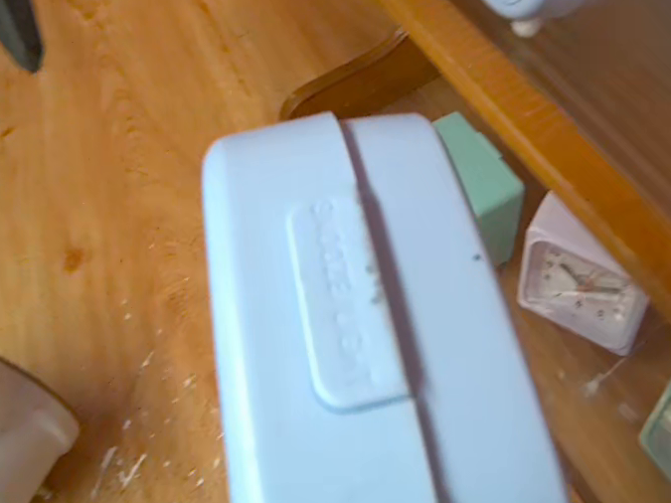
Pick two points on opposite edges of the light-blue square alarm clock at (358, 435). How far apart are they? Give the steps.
Actual span ~ 3.7 cm
Opposite edges: (225, 462), (538, 400)
Apparent span = sqrt((538 - 225)**2 + (462 - 400)**2) = 319 px
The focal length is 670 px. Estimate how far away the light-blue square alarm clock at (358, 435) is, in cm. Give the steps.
Distance from the camera = focal length * actual span / apparent span = 670 * 3.7 / 319 = 7.8 cm
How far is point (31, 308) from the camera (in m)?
0.396
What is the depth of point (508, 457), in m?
0.079
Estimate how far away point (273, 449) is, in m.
0.075
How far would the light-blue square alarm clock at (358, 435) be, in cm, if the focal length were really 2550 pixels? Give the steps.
Distance from the camera = focal length * actual span / apparent span = 2550 * 3.7 / 319 = 29.6 cm
